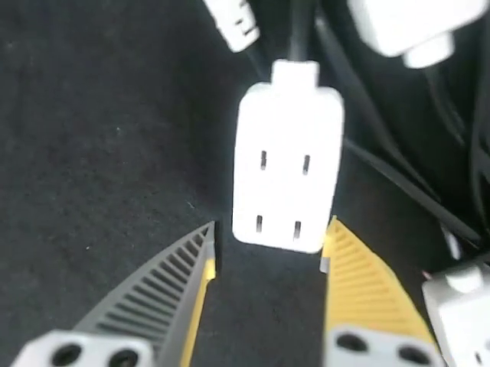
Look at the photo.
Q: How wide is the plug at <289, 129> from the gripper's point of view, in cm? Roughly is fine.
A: 3 centimeters
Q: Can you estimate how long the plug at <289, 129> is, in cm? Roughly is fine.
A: 6 centimeters
